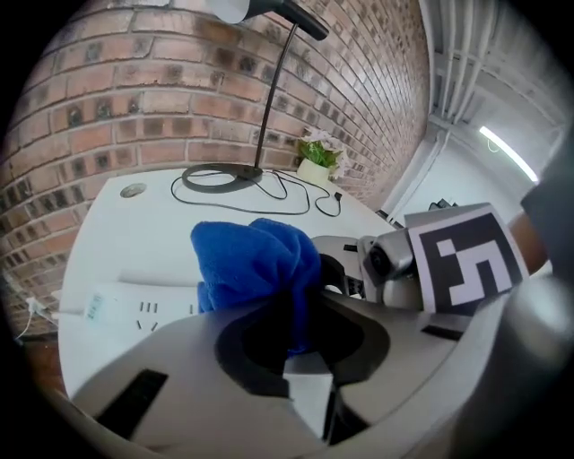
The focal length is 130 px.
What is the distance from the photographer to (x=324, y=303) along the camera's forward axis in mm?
78

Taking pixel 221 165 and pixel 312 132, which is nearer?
pixel 221 165

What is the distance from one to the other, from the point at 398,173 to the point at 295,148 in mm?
2671

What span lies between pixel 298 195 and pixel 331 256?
0.286m

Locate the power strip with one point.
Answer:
(134, 308)

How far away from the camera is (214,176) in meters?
0.291

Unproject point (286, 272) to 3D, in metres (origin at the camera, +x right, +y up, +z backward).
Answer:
(-0.008, -0.038, -0.100)

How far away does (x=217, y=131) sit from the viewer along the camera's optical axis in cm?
28.2

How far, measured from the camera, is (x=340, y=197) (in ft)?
1.536

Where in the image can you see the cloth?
[255, 264]

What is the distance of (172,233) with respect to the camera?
0.482 ft

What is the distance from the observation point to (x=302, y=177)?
0.509m

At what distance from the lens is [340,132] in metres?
0.565

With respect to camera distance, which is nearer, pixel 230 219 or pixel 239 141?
pixel 230 219

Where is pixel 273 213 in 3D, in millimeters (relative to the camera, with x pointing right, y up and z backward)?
(-49, 21, -266)

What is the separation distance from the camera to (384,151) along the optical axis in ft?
3.480

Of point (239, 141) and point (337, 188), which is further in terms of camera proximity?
point (337, 188)

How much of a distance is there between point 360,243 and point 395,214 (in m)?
3.588

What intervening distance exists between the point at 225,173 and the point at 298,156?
12.42 inches
